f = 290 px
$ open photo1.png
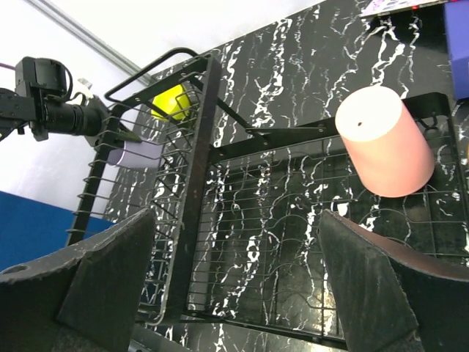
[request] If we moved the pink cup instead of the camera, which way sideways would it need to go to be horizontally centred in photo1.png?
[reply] left
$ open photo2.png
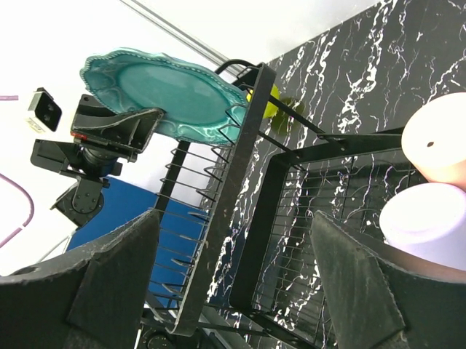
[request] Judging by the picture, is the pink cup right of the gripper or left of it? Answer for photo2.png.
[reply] right
